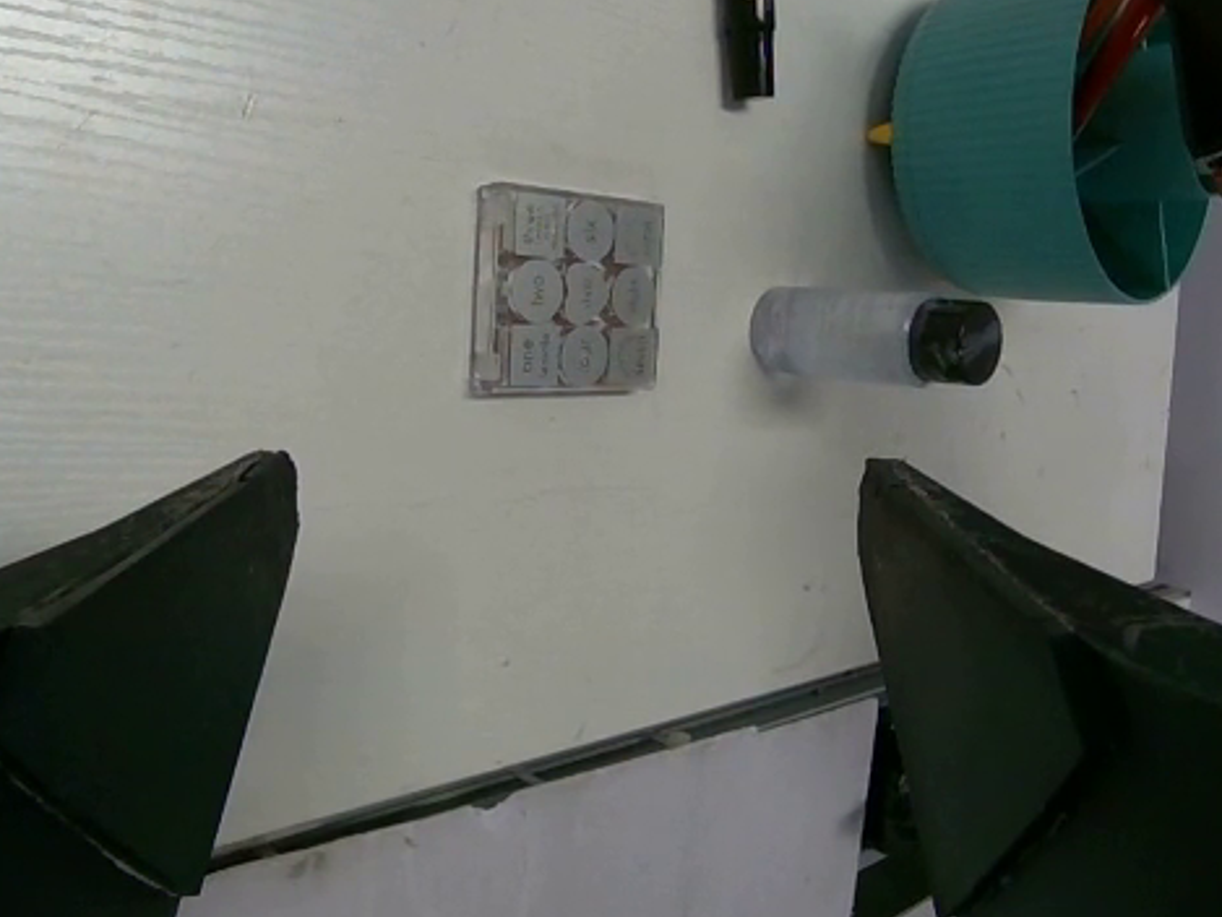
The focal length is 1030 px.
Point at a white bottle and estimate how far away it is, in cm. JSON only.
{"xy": [827, 334], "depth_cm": 38.1}
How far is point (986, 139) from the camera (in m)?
0.399
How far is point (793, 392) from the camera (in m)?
0.426
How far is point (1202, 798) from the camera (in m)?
0.062
